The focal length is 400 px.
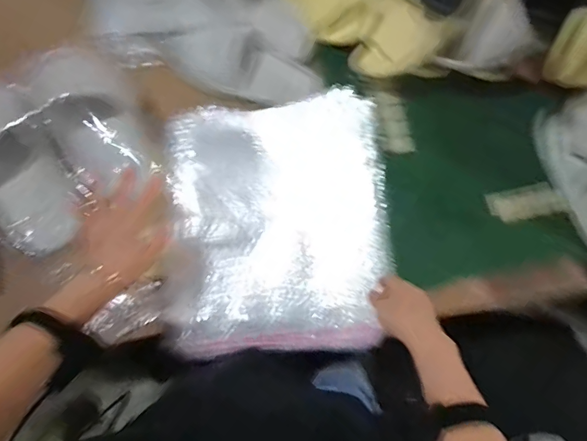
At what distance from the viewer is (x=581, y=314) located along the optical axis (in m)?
1.016

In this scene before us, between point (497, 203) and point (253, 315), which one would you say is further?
point (497, 203)

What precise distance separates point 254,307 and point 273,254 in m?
0.087

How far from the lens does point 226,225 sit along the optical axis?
651mm

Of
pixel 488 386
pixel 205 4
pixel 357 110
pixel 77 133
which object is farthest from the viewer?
pixel 488 386

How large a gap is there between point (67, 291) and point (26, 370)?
9.2cm

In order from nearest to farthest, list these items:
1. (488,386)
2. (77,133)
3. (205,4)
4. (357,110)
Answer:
(77,133), (357,110), (205,4), (488,386)

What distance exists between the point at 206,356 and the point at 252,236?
0.641 feet

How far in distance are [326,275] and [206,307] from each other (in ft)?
0.626

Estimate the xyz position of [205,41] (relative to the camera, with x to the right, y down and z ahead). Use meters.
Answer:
(-0.157, -0.321, 0.722)

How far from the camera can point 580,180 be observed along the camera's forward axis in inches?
25.60

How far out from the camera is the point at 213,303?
2.034ft

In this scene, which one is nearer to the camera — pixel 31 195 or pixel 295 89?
pixel 31 195

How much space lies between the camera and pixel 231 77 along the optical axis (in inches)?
28.12

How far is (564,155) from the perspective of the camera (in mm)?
669

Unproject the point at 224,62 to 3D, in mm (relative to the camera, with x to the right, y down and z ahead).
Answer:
(-122, -276, 706)

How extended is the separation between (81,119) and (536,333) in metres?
1.135

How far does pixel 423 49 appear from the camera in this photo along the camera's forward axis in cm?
65.6

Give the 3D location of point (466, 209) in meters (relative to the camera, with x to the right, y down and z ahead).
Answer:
(0.289, -0.019, 0.675)

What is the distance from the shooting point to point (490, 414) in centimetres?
105.2

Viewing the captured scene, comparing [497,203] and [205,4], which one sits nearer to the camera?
[497,203]

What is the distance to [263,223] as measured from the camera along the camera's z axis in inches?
25.89

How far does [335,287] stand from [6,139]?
1.692ft
